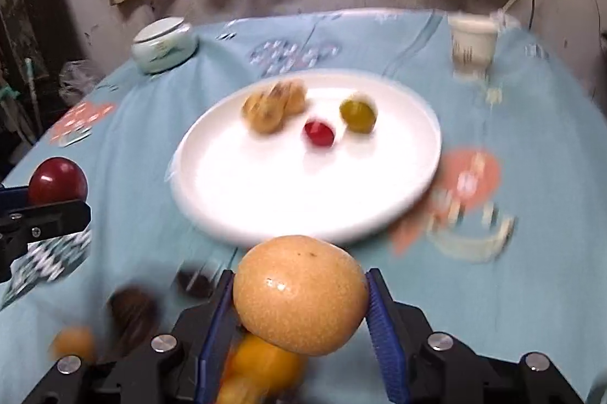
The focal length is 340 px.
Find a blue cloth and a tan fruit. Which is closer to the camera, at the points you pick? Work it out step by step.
Blue cloth: at (584, 286), depth ≈ 18.2 cm
Tan fruit: at (300, 293), depth ≈ 9.8 cm
Depths: 9.8 < 18.2
Closer to the camera: tan fruit
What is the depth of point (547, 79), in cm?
36.1
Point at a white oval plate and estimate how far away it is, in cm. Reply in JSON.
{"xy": [245, 187], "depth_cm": 31.5}
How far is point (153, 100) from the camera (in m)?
0.501
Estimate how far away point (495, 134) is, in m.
0.316
